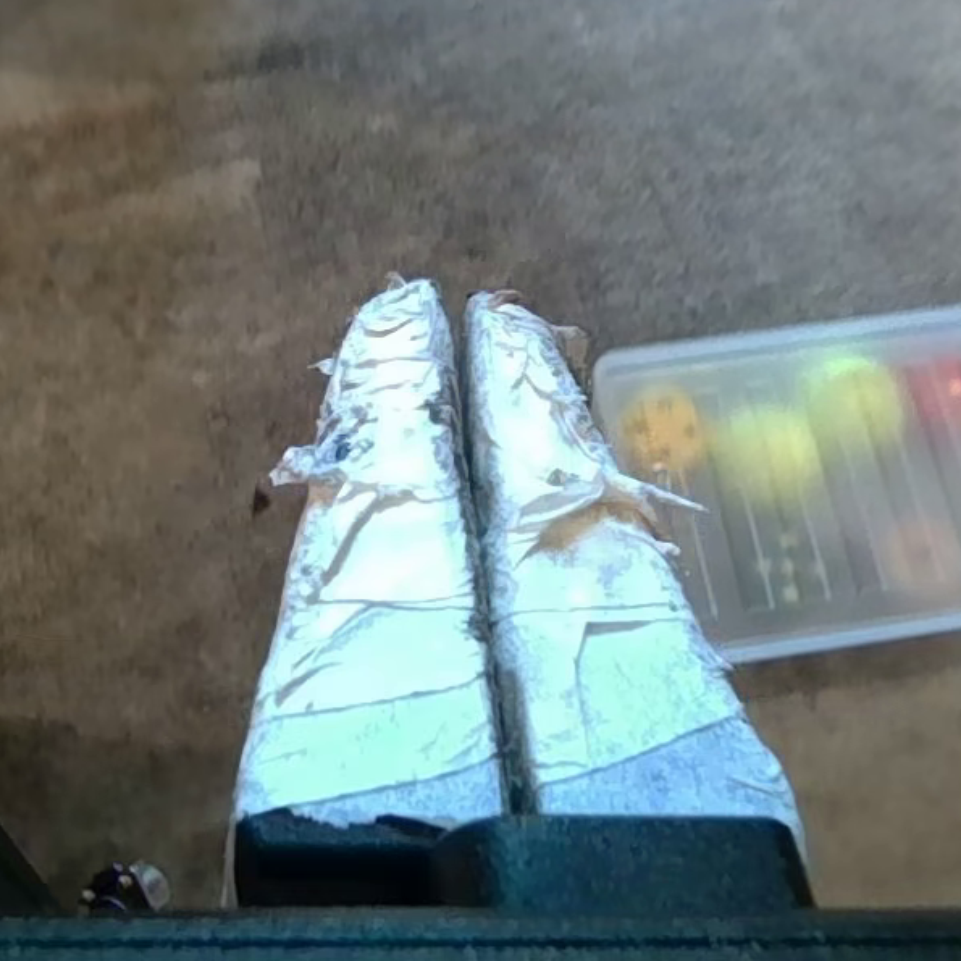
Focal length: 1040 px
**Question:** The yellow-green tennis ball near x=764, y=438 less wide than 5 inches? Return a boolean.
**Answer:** true

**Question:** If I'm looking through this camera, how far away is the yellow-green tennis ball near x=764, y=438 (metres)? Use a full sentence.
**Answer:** From the viewpoint of this photo, the yellow-green tennis ball near x=764, y=438 is 0.626 metres away.

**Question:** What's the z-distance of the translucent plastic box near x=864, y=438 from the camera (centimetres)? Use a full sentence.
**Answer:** The translucent plastic box near x=864, y=438 is at a depth of 62.5 centimetres.

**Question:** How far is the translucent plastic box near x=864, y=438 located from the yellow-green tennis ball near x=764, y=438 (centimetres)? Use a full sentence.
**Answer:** distance from the translucent plastic box near x=864, y=438 to the yellow-green tennis ball near x=764, y=438 is roughly 6.1 centimetres

